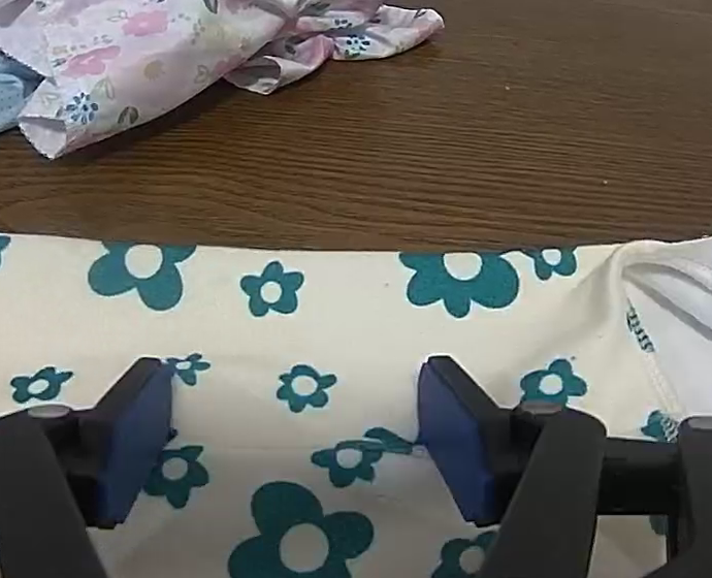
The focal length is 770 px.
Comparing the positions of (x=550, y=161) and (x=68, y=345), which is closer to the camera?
(x=68, y=345)

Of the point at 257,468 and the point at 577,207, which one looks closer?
the point at 257,468

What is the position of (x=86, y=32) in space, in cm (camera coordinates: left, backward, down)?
(8.9, -23.5, -8.4)

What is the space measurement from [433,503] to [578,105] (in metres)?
0.186

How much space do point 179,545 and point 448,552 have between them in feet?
0.169

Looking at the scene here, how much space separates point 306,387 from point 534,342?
5.4cm

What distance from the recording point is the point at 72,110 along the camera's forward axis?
0.723 feet

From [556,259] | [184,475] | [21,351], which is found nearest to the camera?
[184,475]

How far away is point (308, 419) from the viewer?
0.165m

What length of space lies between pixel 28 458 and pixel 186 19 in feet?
0.630

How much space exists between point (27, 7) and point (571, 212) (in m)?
0.200

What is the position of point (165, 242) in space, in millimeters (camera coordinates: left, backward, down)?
(54, -215, -13)

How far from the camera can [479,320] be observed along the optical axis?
187 mm

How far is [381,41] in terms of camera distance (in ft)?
0.986

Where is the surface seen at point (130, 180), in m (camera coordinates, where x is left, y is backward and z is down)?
(0.072, -0.237, -0.034)

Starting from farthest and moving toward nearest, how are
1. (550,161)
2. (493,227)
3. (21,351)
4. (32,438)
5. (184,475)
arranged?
(550,161)
(493,227)
(21,351)
(184,475)
(32,438)

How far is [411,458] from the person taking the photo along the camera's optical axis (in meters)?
0.155

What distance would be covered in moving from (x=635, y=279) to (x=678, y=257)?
0.013m

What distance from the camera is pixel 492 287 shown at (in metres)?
0.193

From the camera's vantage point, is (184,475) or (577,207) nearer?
(184,475)

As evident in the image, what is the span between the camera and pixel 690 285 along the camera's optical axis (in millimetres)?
182

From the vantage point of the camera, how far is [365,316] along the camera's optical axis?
0.614ft

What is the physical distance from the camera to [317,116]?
26.9 cm
